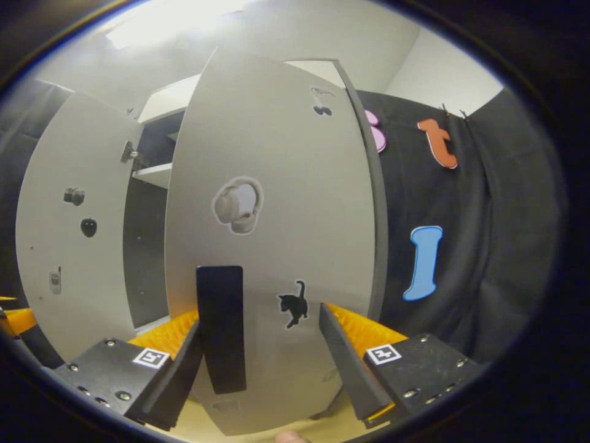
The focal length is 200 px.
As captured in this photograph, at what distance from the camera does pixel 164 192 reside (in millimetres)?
503

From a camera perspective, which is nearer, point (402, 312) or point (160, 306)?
point (160, 306)

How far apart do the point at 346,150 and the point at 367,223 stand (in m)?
0.11

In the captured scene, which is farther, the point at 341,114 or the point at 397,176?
the point at 397,176

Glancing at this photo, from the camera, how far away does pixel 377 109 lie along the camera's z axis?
641 mm

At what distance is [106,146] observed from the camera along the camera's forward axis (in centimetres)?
24.5

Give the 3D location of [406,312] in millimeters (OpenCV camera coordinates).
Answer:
(434, 374, 587)

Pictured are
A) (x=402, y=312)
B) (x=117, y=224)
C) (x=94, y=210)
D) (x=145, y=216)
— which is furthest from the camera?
(x=402, y=312)

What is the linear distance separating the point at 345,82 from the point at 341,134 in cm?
19.8

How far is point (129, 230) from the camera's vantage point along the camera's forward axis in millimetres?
363

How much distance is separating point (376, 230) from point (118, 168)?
0.53 m

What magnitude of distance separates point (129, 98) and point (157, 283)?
109.4cm

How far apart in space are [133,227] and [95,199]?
0.15m

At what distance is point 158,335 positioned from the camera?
0.08m

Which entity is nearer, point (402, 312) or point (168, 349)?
point (168, 349)

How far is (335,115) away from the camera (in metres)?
0.25

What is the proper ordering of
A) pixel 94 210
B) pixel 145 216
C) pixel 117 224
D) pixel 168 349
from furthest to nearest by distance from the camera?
1. pixel 145 216
2. pixel 117 224
3. pixel 94 210
4. pixel 168 349

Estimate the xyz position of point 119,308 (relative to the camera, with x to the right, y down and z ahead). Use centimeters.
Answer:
(-39.8, 23.5, 28.1)

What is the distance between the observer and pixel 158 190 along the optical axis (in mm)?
476

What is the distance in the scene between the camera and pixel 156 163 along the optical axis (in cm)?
43.7

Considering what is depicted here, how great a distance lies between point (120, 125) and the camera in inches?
10.63

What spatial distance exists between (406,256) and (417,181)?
0.30 m

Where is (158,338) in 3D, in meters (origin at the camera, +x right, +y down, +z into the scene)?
(-0.077, 0.079, 0.076)
